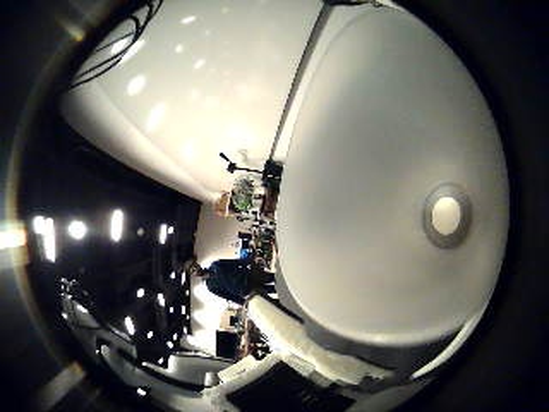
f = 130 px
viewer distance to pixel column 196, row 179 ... 2.131 m
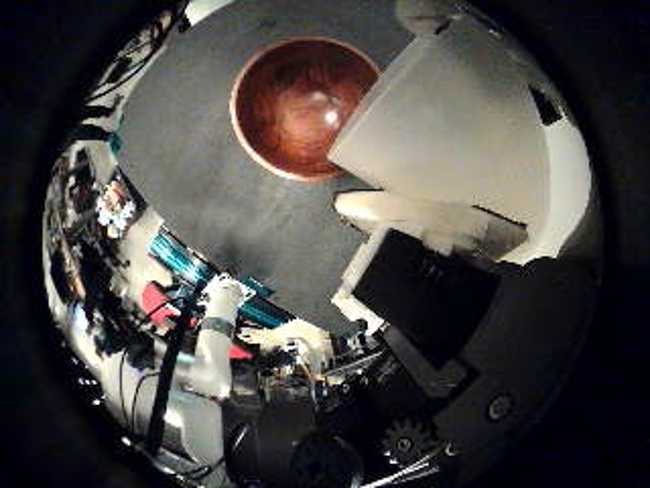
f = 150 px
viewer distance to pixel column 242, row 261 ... 0.329 m
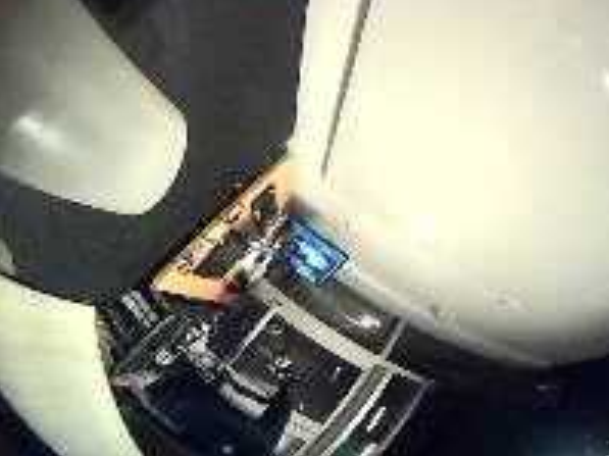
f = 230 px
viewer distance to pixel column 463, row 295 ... 1.116 m
